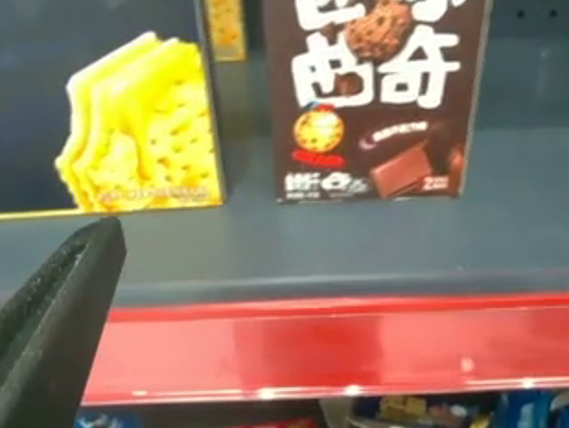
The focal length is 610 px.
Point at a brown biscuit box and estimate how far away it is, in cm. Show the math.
Position in the image: (376, 2)
Edge pixels: (271, 71), (479, 71)
Span in pixels = 479 - 271 = 208 px
Real span ≈ 8.8 cm
Distance = focal length · real span / span in pixels = 610 · 8.8 / 208 = 25.8 cm
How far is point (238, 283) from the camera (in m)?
0.254
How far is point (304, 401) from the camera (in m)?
0.621
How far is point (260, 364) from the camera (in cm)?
25.0
